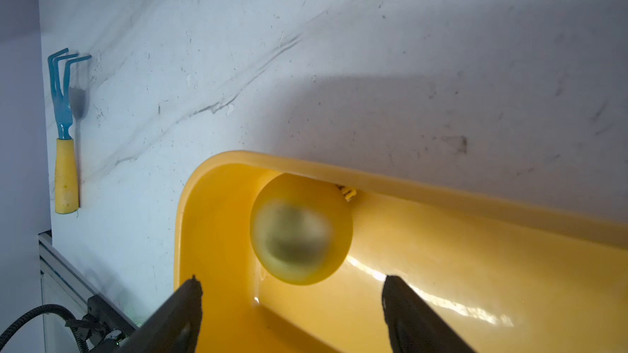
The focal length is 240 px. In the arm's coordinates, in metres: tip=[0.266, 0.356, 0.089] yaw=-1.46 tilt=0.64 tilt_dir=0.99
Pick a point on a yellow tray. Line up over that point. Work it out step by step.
Yellow tray: pixel (522, 273)
Going straight down, the gripper lands at: (319, 260)
Gap right in the image ≈ 0.085 m
Gap up in the image ≈ -0.001 m
Image right, in the arm's axes = (cos(yaw), sin(yaw)) = (cos(-1.46), sin(-1.46)) = (0.111, -0.994)
Image up, in the arm's axes = (-sin(yaw), cos(yaw)) = (0.994, 0.111)
Move = gap right × image right + gap up × image up = 0.085 × (0.111, -0.994) + (-0.001) × (0.994, 0.111) = (0.008, -0.085) m
New position = tip + move = (0.266, 0.356) + (0.008, -0.085) = (0.274, 0.271) m
Distance to move = √(0.008² + (-0.085)²) = 0.085 m
Lined up already (within 0.02 m)? 0.085 ≥ 0.02, so no
